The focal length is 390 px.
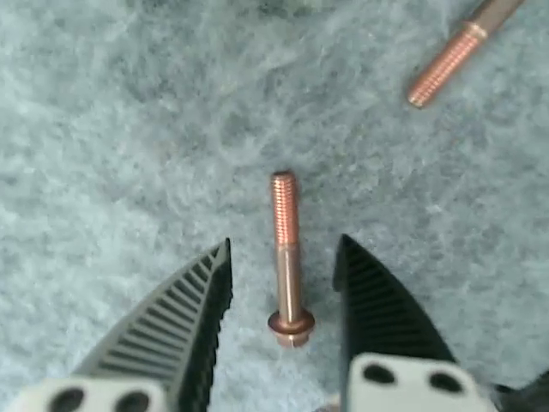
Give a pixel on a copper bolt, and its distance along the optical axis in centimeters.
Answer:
[288, 258], 16.5 centimeters

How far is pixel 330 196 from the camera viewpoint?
0.158 meters

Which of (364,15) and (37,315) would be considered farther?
(37,315)

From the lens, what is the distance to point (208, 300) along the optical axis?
103mm

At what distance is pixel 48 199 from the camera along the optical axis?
0.159 m

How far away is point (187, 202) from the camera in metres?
0.161

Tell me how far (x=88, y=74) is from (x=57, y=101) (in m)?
0.016

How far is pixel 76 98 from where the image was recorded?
0.459 feet

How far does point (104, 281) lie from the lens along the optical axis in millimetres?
179

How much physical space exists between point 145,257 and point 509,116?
0.509 ft

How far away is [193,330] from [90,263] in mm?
103

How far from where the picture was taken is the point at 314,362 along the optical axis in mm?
202

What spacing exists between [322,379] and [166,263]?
105mm

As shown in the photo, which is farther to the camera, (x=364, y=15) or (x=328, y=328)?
(x=328, y=328)

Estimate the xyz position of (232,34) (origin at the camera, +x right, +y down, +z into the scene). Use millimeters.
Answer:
(-12, -57, 130)

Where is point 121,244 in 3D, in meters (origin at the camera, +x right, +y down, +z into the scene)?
(-0.064, 0.017, 0.169)

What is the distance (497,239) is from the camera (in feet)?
0.546

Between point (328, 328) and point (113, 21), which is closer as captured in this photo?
point (113, 21)
